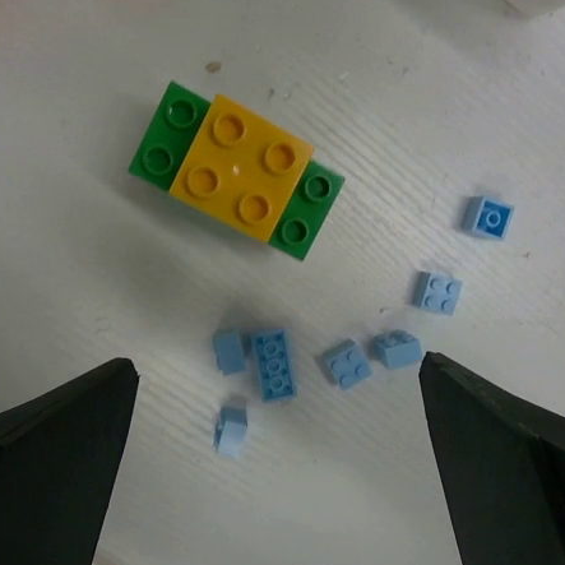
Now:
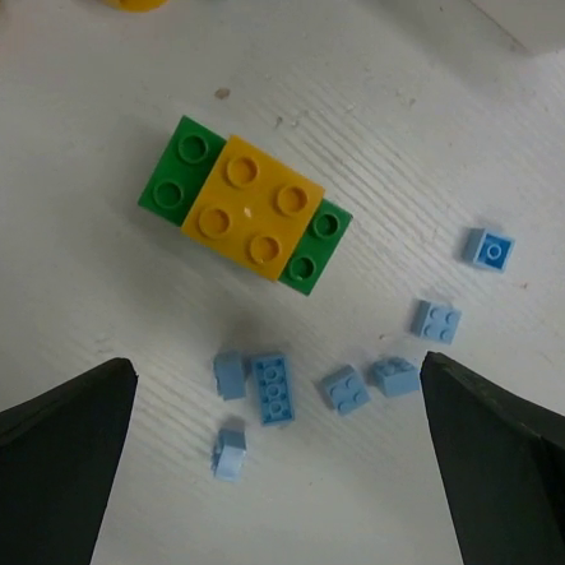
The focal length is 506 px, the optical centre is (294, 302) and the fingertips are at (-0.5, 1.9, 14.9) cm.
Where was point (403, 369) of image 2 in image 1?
[404, 340]
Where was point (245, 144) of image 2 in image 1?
[230, 103]
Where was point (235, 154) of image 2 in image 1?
[221, 113]
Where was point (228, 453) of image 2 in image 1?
[230, 430]
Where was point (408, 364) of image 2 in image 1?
[410, 336]
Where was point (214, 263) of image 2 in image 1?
[208, 234]
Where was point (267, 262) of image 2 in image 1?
[257, 221]
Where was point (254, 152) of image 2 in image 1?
[240, 110]
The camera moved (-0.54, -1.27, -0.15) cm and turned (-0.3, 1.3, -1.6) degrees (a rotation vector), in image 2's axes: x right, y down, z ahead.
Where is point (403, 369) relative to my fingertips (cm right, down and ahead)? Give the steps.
Same point in image 1: (404, 340)
Lens distortion: small
Without the rotation = (404, 340) rotated by (0.3, -1.3, 1.6) degrees = (391, 340)
Parallax in y = 340 - 369 = -29 px
Pixels from centre = 340 - 302 = 38 px
Depth = (focal length * move down - pixels from centre * move ahead) / parallax = (506 * (-1.27) - 38 * (-0.15)) / (-29) = (-642.62 - (-5.7)) / (-29) = -636.92 / (-29) = 22.0 cm
Right of the camera = (x - centre x) * depth / focal length = (403 - 294) * 22.0 / 506 = 4.7 cm
Down from the camera = (y - centre y) * depth / focal length = (369 - 302) * 22.0 / 506 = 2.9 cm
From the fingertips = (right, down, depth) - fingertips = (4.7, 2.9, 22.0) - (-0.5, 1.9, 14.9) = (5.2, 1.0, 7.1) cm
Between the fingers? no
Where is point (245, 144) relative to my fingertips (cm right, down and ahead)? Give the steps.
Same point in image 1: (230, 103)
Lens distortion: small
Without the rotation = (230, 103) rotated by (0.3, -1.3, 1.6) degrees = (224, 97)
Parallax in y = 97 - 144 = -47 px
Pixels from centre = 97 - 302 = -205 px
Depth = (focal length * move down - pixels from centre * move ahead) / parallax = (506 * (-1.27) - (-205) * (-0.15)) / (-47) = (-642.62 - 30.75) / (-47) = -673.37 / (-47) = 14.3 cm
Right of the camera = (x - centre x) * depth / focal length = (245 - 294) * 14.3 / 506 = -1.4 cm
Down from the camera = (y - centre y) * depth / focal length = (144 - 302) * 14.3 / 506 = -4.5 cm
From the fingertips = (right, down, depth) - fingertips = (-1.4, -4.5, 14.3) - (-0.5, 1.9, 14.9) = (-0.9, -6.4, -0.6) cm
Between the fingers? no
